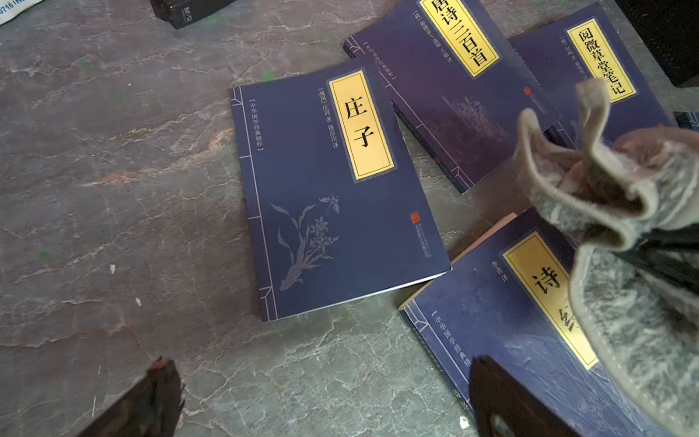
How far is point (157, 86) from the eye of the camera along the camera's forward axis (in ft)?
0.796

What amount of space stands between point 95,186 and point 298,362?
0.635 ft

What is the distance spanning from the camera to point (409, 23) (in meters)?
0.303

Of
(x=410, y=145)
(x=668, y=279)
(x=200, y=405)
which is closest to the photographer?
(x=668, y=279)

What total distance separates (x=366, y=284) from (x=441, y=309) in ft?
0.195

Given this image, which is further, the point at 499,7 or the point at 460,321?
the point at 499,7

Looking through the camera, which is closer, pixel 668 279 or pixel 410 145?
pixel 668 279

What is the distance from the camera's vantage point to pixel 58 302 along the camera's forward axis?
17.9 centimetres

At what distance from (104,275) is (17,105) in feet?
0.518

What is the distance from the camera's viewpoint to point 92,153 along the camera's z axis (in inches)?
8.35

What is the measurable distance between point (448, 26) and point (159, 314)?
1.151 feet

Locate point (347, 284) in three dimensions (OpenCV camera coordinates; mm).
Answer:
(-3, 43, 209)

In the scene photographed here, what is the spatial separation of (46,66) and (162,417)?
305mm

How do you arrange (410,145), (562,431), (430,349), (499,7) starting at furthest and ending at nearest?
(499,7), (410,145), (430,349), (562,431)

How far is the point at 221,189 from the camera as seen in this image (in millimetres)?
227

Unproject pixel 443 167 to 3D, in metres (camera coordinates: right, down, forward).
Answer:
(0.084, -0.044, 0.275)

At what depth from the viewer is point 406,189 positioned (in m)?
0.222

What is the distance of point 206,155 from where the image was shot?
23.3 centimetres

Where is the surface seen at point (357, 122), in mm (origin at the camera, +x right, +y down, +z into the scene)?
(5, -75, 243)

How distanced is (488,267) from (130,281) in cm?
26.2

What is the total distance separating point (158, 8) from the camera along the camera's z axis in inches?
10.02

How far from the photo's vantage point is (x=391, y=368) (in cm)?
21.4

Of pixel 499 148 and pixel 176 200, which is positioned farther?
pixel 499 148
